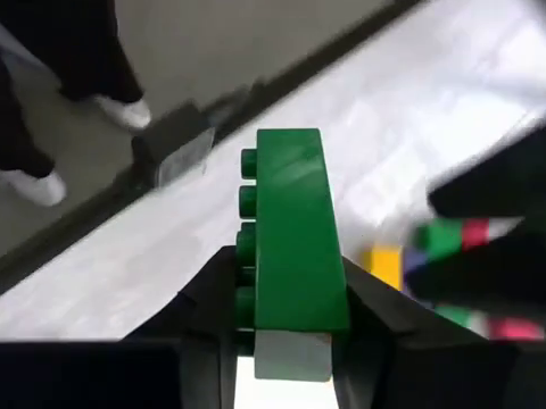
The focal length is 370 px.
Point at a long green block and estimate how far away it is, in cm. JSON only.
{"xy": [300, 300], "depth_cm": 7.6}
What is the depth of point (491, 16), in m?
0.366
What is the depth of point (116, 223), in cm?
25.8
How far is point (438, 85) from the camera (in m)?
0.337
